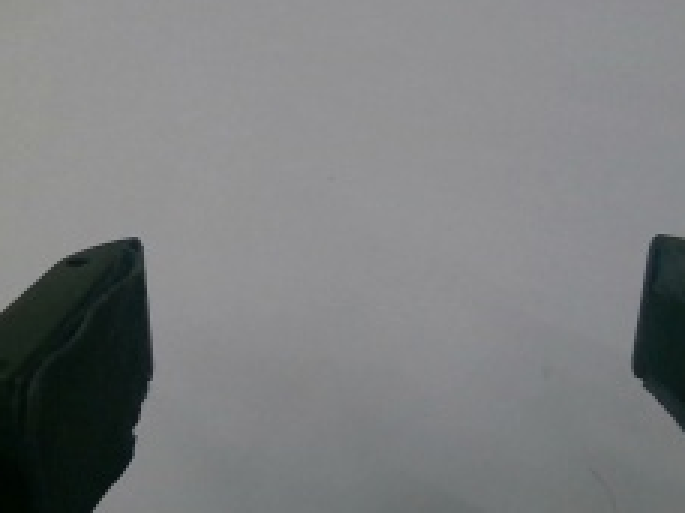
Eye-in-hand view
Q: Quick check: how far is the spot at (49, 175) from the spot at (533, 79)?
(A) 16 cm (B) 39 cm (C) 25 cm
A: (A) 16 cm
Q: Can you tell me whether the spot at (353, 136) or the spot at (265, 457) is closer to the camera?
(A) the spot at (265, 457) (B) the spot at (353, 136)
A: (A) the spot at (265, 457)
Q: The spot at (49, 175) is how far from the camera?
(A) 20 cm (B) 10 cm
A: (A) 20 cm
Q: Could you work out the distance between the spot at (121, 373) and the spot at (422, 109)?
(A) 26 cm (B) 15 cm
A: (B) 15 cm
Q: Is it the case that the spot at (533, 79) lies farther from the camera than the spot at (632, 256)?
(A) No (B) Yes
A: (B) Yes
